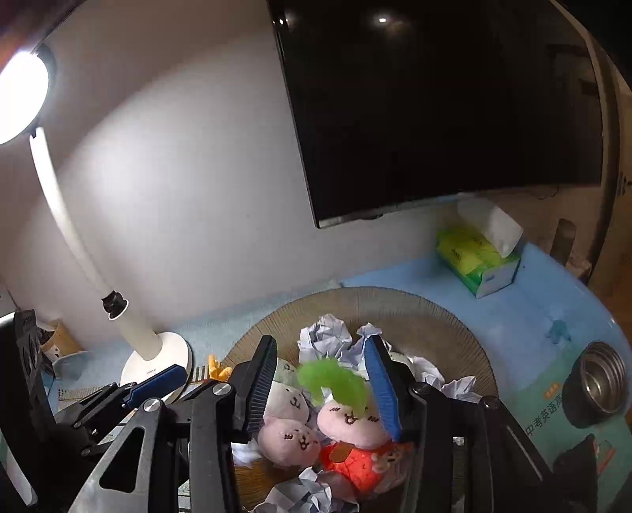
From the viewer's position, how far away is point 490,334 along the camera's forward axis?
0.914ft

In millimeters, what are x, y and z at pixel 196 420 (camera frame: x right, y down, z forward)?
(-39, 45, 61)

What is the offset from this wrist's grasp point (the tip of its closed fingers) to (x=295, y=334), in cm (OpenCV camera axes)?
(-3.0, 3.1, 16.6)

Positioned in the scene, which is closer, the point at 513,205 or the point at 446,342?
the point at 446,342

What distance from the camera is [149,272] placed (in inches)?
13.04

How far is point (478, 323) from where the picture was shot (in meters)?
0.299

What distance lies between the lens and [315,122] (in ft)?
0.607

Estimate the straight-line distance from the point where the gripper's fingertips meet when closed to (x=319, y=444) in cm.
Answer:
9.6

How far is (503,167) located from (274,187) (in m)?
0.326

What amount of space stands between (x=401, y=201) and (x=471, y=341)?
0.542ft

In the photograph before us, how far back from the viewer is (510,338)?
26.2cm

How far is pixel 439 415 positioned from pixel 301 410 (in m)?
0.143

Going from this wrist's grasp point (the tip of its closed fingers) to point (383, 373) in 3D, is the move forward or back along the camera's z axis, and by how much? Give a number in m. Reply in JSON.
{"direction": "back", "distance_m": 0.042}

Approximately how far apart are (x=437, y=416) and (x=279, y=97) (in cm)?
34.1

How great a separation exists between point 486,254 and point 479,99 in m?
0.235

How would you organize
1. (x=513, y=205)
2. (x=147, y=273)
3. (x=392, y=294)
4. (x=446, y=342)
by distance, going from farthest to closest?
(x=513, y=205), (x=147, y=273), (x=392, y=294), (x=446, y=342)

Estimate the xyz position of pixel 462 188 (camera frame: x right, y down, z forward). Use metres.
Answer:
(0.178, -0.113, 0.249)

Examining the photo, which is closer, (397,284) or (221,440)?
(221,440)

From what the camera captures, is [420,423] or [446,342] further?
[446,342]

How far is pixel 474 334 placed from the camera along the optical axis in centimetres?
28.7

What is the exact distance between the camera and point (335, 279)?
1.395 feet

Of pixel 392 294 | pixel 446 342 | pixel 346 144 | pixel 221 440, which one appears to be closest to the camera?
pixel 221 440

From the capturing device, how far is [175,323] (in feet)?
1.290

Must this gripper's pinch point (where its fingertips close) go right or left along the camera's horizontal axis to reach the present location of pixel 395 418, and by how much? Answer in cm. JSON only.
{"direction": "right", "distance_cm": 2.4}

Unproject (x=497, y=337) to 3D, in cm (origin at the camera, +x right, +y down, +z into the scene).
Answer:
(25.3, 8.3, 27.0)

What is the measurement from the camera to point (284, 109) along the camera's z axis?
254 mm

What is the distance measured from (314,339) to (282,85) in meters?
0.319
